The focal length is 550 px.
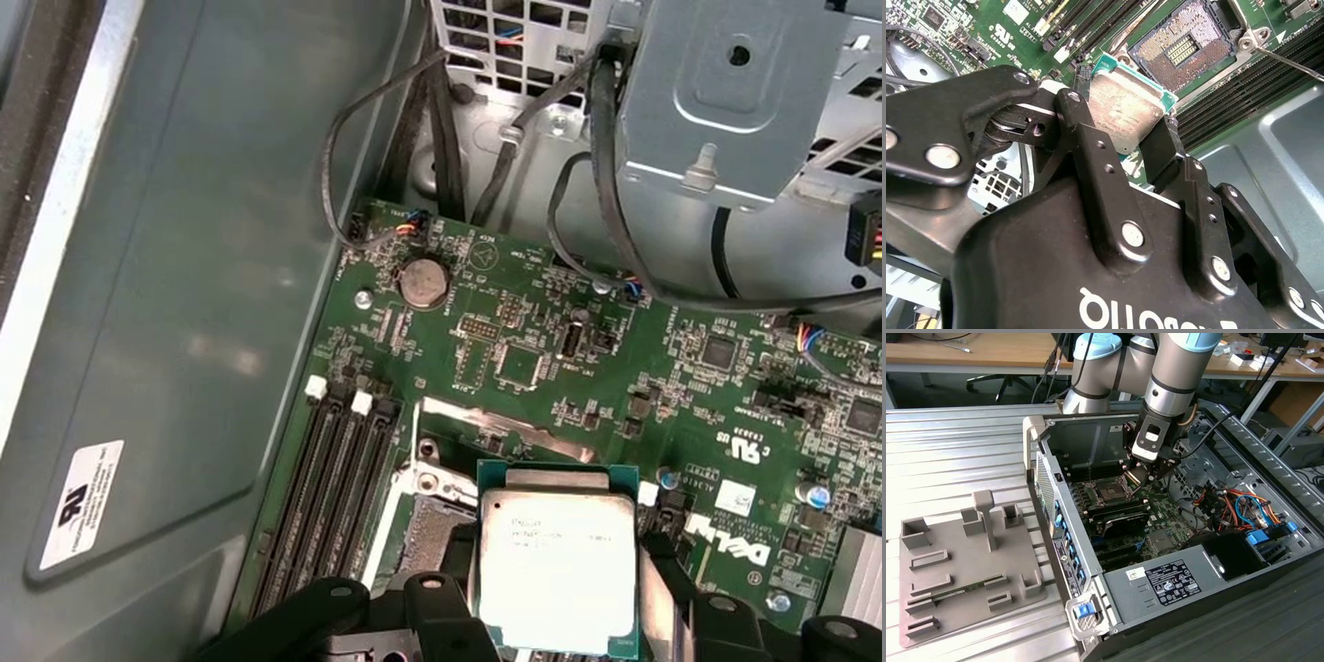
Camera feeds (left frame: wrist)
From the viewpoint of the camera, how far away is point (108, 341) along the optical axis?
0.403 ft

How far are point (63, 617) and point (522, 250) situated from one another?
0.634 ft

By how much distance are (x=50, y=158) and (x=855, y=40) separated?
19.2cm

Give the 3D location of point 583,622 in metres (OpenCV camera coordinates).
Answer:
(0.039, 0.076, 0.147)

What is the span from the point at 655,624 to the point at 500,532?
44 mm

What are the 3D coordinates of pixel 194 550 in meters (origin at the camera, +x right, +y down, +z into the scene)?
(-0.089, 0.076, 0.196)

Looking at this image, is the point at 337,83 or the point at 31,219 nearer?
the point at 31,219

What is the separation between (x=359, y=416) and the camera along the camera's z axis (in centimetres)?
22.7

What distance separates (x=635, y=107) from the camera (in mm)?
144

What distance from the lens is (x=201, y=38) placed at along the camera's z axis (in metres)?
0.120

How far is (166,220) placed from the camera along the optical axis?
0.423 ft

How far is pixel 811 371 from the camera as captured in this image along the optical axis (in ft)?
0.691

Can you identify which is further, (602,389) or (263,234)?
(602,389)

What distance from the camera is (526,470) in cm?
16.0

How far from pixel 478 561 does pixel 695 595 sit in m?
0.057

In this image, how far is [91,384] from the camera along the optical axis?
0.400 feet

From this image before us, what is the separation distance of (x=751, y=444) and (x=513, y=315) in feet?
0.349

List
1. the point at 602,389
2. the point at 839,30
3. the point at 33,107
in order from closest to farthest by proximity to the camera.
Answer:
the point at 33,107 → the point at 839,30 → the point at 602,389

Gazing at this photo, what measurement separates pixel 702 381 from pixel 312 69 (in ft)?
0.600

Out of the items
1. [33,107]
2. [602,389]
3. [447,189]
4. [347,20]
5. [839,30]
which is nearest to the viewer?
[33,107]

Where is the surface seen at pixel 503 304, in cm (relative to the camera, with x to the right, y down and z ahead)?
(2.7, -1.5, 22.8)

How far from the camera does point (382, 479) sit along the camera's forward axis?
0.232m

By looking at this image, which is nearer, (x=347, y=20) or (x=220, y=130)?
(x=220, y=130)
